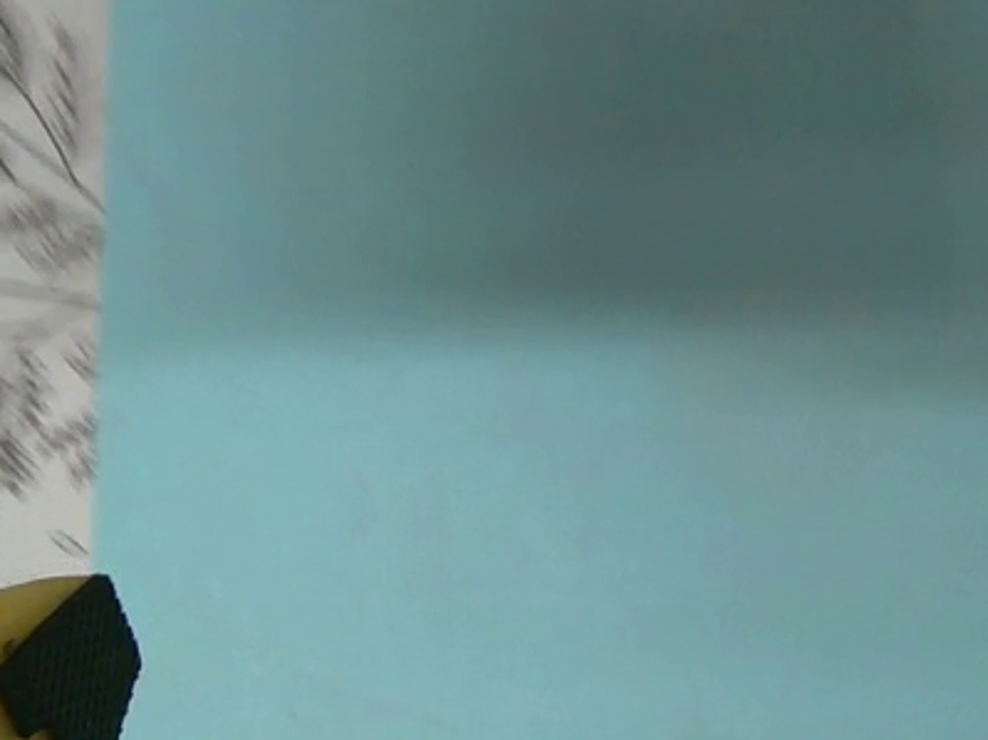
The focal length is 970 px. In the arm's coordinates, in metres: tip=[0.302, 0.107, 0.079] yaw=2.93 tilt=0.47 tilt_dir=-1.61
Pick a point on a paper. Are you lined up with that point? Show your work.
Paper: pixel (652, 360)
Where the gripper would land: (634, 471)
Error right in the picture: about 0.003 m
Error up in the picture: about 0.018 m
Picture right, in the arm's axes = (cos(yaw), sin(yaw)) = (cos(2.93), sin(2.93)) = (-0.978, 0.210)
Picture up, in the arm's axes = (-sin(yaw), cos(yaw)) = (-0.210, -0.978)
Move = error right * picture right + error up * picture up = 0.003 * (-0.978, 0.210) + 0.018 * (-0.210, -0.978) = (-0.007, -0.017) m
Goal = tip + move = (0.302, 0.107) + (-0.007, -0.017) = (0.295, 0.090) m
Length of the move = sqrt((-0.007)^2 + (-0.017)^2) = 0.018 m
Lined up (within 0.02 m)? 0.018 < 0.02, so yes
